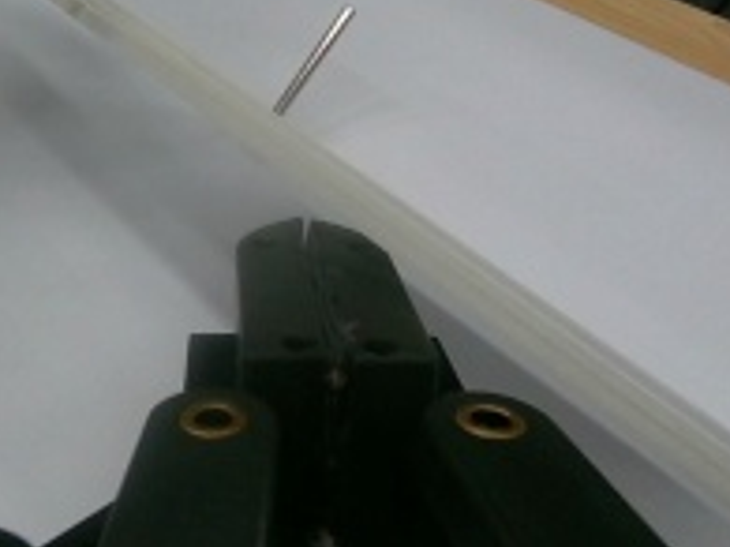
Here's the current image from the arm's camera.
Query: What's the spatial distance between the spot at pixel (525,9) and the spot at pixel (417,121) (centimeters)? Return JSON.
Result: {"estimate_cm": 12.4}
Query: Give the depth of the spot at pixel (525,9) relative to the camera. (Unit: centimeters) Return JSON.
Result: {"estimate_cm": 47.9}
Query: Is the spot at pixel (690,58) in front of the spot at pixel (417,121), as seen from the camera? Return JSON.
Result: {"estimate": false}
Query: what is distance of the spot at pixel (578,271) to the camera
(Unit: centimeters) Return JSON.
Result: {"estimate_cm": 34.4}
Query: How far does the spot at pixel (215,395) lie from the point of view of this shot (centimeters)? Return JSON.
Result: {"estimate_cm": 7.7}
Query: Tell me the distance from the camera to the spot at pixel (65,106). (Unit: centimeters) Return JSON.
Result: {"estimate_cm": 39.7}
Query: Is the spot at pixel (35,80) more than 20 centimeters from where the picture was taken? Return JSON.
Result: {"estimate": true}
